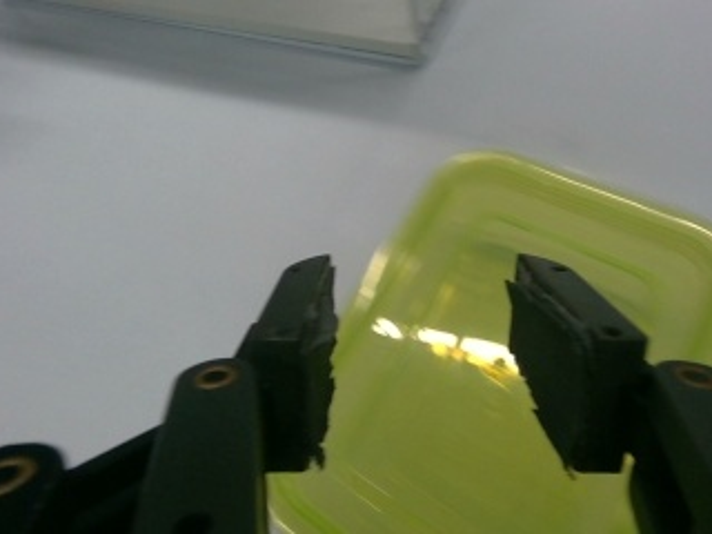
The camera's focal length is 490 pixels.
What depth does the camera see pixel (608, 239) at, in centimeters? about 21.3 centimeters
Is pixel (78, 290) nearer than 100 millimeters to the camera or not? nope
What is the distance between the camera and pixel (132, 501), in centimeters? about 6.2 centimeters
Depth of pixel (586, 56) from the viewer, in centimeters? about 25.9 centimeters
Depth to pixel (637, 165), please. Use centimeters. about 22.5 centimeters
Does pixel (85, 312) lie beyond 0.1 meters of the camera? yep
